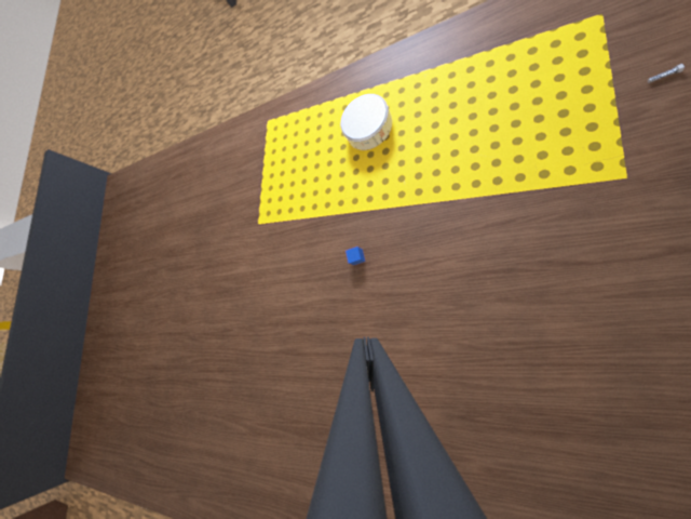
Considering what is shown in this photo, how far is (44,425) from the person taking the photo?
0.684 metres

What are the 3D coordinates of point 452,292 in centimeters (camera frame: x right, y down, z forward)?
(15.1, 4.6, 39.0)

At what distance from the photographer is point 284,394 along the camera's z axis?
476 mm

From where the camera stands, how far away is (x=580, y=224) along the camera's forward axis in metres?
0.342

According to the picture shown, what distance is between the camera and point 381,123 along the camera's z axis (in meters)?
0.446

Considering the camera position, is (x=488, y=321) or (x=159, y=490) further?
(x=159, y=490)

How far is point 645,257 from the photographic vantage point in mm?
311

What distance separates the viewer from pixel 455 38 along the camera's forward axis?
0.454 meters

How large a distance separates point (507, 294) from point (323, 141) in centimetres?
41.1

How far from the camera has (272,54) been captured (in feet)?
5.732

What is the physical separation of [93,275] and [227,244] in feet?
1.752

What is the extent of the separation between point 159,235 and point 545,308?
819mm

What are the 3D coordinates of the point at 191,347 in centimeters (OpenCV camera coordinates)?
(-32.7, 18.7, 59.0)

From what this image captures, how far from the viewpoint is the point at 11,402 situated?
2.102ft

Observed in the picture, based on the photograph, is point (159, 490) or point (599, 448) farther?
point (159, 490)

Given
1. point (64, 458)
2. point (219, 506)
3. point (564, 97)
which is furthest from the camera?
point (64, 458)

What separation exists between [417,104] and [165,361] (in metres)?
0.728
